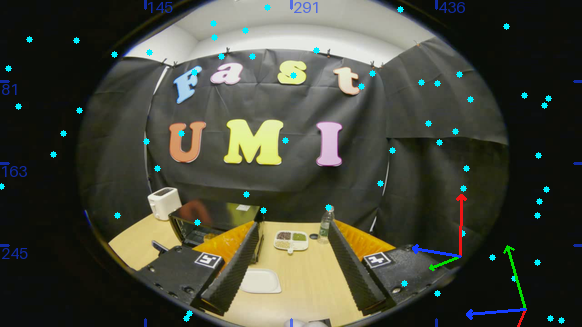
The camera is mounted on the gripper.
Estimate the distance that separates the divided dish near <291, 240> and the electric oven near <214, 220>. Approximately 36.9 centimetres.
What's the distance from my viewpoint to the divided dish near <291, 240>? Approximately 60.7 centimetres.
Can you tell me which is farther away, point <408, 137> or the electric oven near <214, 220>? Point <408, 137>.
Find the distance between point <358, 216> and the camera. Approximately 90.2 centimetres.
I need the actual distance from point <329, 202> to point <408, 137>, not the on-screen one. Approximately 69.7 centimetres.
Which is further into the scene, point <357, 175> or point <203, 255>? Point <357, 175>.
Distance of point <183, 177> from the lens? Approximately 79.3 centimetres.
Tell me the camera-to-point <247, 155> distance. Approximately 85.4 centimetres.
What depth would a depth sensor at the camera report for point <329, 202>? Approximately 90.0 centimetres.
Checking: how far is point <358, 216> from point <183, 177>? Approximately 127.1 centimetres.
